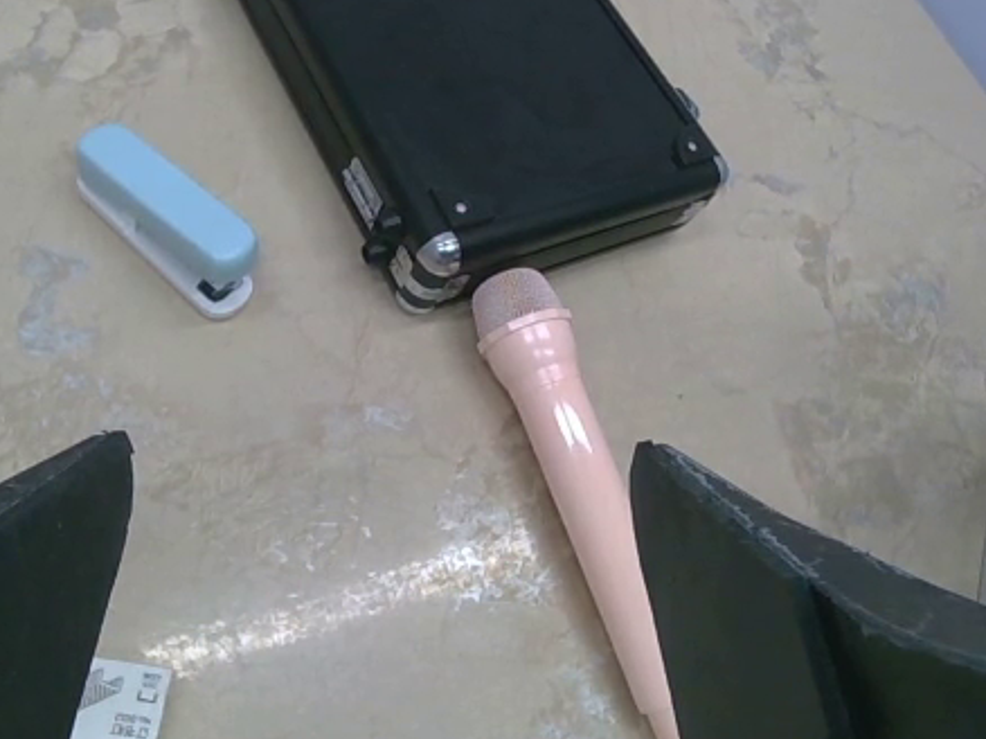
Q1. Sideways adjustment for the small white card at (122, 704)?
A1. 0.104 meters to the left

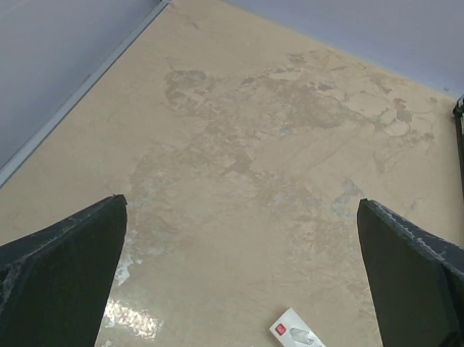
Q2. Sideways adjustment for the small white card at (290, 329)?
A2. 0.033 meters to the right

